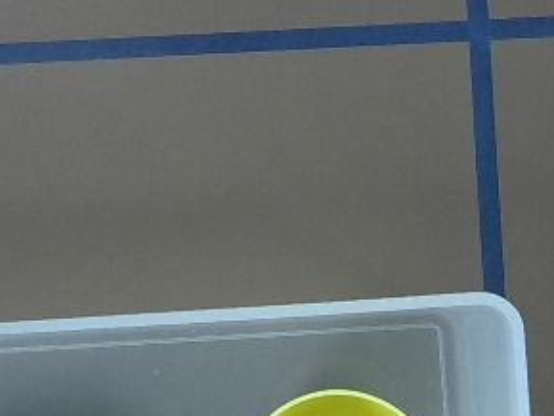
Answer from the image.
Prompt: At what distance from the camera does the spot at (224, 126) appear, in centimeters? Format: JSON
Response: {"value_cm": 42.2}

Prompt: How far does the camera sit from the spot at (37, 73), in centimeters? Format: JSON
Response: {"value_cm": 42.8}

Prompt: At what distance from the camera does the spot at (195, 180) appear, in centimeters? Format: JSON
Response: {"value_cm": 42.1}

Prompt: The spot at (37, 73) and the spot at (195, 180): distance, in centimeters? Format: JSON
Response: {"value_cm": 9.2}

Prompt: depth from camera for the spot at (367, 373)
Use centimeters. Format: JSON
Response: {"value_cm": 41.0}

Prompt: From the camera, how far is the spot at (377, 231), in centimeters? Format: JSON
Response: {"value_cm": 41.5}

